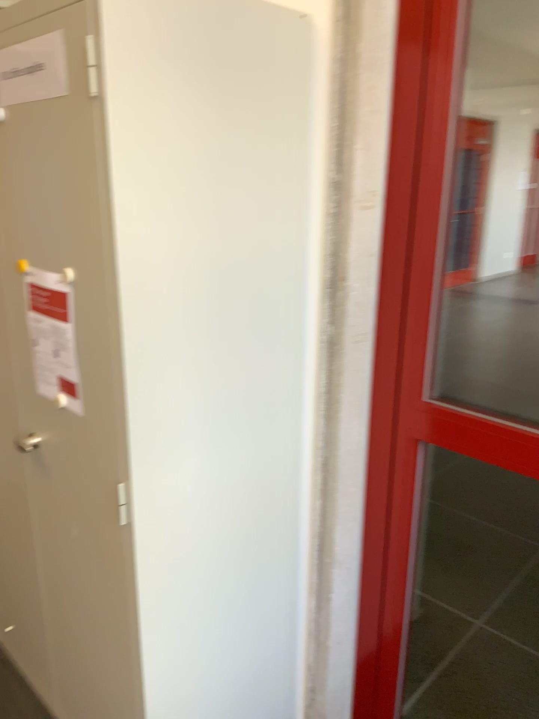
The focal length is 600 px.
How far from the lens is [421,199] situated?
4.14 ft

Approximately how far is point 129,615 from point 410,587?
0.74 meters

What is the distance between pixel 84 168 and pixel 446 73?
72cm

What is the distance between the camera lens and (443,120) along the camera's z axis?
120 cm

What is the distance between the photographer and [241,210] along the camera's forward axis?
121cm

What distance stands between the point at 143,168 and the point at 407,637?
187 cm

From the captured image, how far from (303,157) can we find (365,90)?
0.62 ft

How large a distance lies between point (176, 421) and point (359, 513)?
1.93 feet

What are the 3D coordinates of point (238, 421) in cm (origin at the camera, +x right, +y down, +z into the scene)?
(-7, 16, 136)

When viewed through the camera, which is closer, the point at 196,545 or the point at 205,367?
the point at 205,367

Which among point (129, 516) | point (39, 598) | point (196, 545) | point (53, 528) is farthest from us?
point (39, 598)

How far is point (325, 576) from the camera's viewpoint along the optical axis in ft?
5.18

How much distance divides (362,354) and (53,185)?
77 cm

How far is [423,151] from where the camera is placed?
1233 mm

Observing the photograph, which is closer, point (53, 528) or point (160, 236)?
point (160, 236)

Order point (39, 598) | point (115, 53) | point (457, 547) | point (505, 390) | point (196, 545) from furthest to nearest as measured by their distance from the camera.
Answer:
point (505, 390), point (457, 547), point (39, 598), point (196, 545), point (115, 53)

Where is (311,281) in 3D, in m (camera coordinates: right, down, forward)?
(0.10, -0.16, 1.37)

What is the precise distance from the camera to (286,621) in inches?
66.3

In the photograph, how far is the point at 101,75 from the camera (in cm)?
98

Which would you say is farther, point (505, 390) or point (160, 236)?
point (505, 390)

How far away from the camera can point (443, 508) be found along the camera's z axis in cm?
294

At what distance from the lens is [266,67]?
1.18 m

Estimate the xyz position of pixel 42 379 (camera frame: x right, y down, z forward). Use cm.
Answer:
(-52, 6, 138)
